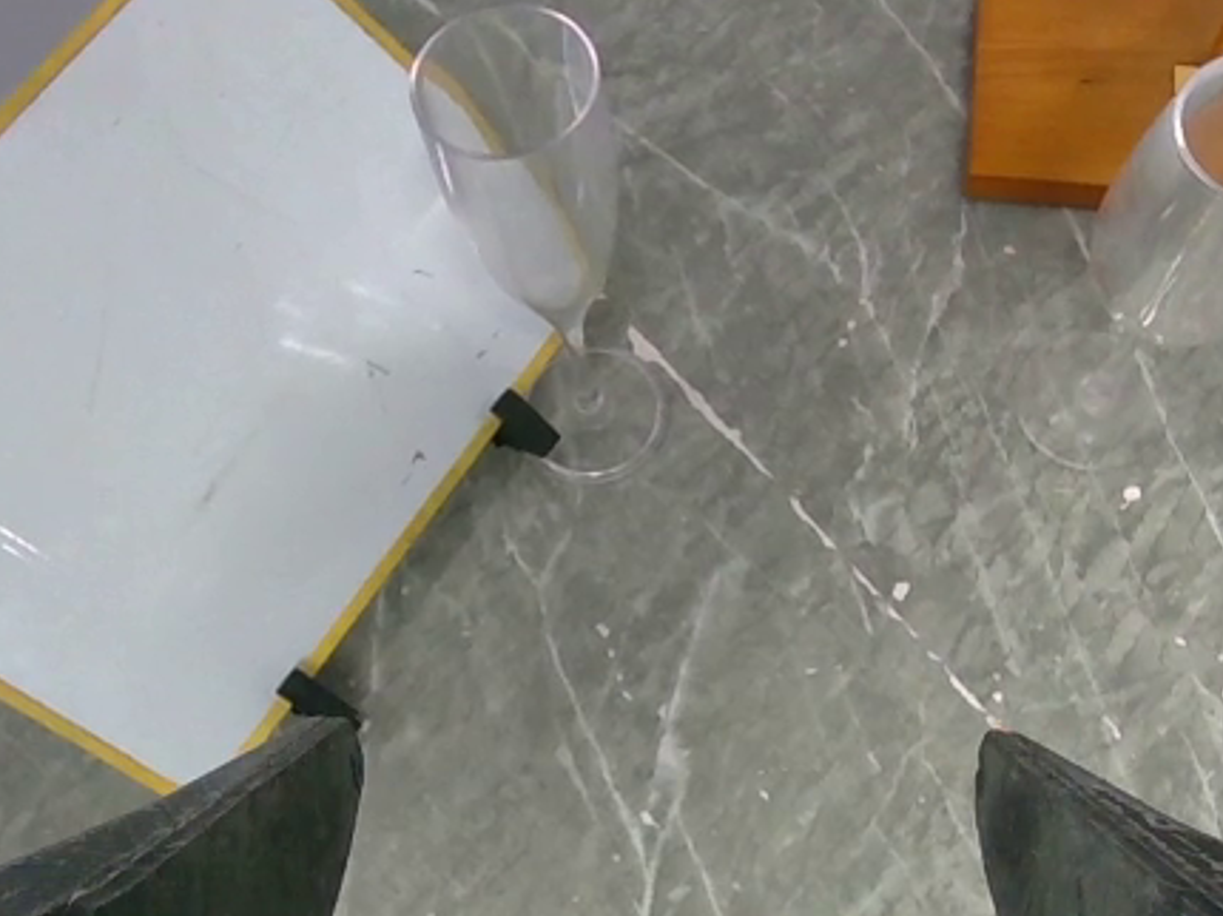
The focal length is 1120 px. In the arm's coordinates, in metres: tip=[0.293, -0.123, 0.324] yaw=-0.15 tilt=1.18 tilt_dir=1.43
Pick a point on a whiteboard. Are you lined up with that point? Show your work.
Whiteboard: pixel (112, 382)
Going straight down, the gripper lands at: (719, 895)
Error right in the picture ~ -0.224 m
Error up in the picture ~ 0.179 m
Picture right, in the arm's axes = (cos(yaw), sin(yaw)) = (cos(-0.15), sin(-0.15)) = (0.989, -0.149)
Picture up, in the arm's axes = (-sin(yaw), cos(yaw)) = (0.149, 0.989)
Move = error right * picture right + error up * picture up = -0.224 * (0.989, -0.149) + 0.179 * (0.149, 0.989) = (-0.195, 0.210) m
New position = tip + move = (0.293, -0.123) + (-0.195, 0.210) = (0.098, 0.087) m
Length of the move = sqrt((-0.195)**2 + 0.210**2) = 0.287 m
Lined up (within 0.02 m)? 0.287 >= 0.02, so no
